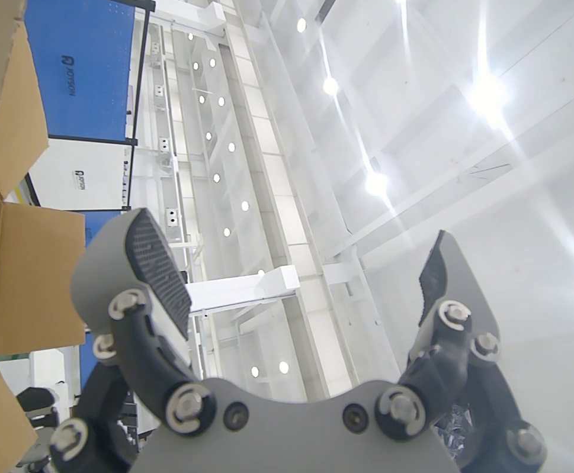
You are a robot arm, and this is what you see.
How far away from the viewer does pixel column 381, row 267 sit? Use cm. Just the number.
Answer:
484
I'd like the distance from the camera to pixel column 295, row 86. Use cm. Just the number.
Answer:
589
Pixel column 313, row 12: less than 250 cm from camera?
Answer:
No.
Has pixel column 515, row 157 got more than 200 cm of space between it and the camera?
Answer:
Yes.
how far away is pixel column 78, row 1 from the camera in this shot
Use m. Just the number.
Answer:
1.61
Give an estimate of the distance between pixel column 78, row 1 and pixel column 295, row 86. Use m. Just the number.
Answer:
4.87
